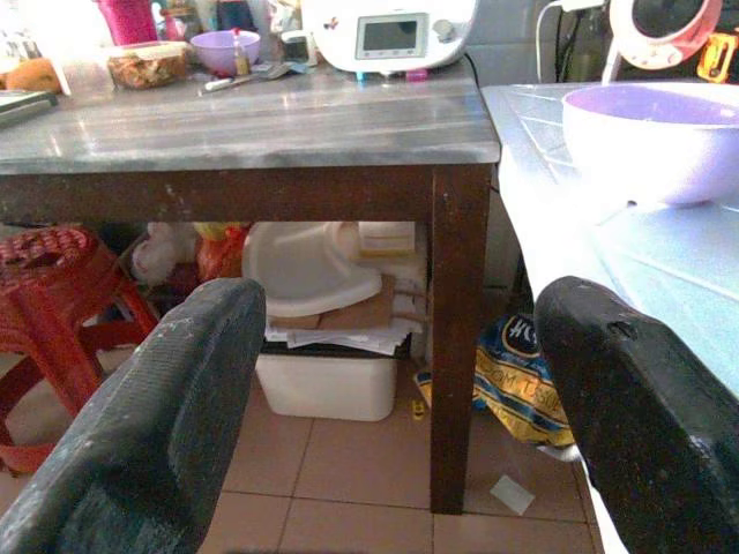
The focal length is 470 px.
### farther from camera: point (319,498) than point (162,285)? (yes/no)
No.

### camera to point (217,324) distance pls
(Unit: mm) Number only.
75

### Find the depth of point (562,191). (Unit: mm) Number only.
347

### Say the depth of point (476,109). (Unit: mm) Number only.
599

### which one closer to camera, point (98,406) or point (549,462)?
point (98,406)

